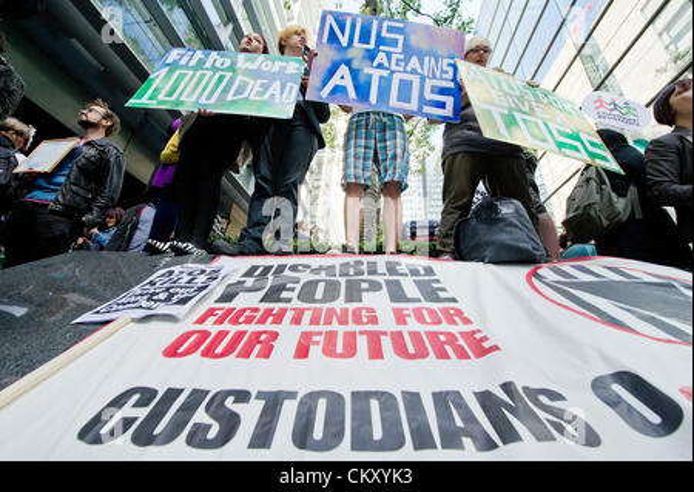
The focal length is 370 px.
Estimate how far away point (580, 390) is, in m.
0.84
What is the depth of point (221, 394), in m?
0.88
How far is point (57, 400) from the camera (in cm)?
88.0
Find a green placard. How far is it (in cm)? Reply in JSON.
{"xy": [222, 84], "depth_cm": 190.7}
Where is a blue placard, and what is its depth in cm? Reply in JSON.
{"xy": [387, 65], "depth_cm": 198.3}
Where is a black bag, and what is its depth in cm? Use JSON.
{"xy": [498, 235], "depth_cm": 143.5}
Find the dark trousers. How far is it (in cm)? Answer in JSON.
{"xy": [278, 182], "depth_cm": 194.4}
